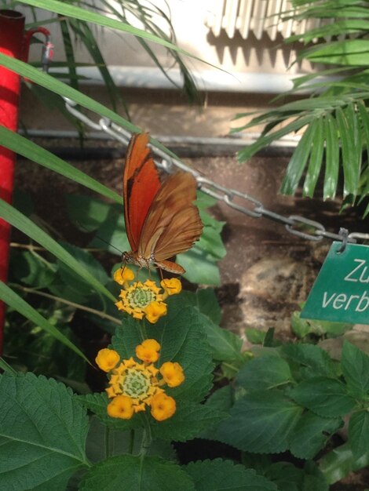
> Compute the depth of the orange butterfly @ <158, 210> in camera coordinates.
36.7 centimetres.
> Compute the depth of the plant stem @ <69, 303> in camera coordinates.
59.1 centimetres.
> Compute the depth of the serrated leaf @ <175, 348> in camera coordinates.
39.2 centimetres.
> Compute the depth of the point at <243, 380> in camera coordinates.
54.1 centimetres.
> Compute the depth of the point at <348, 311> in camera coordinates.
48.6 centimetres.
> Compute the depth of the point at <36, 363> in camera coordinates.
61.7 centimetres.
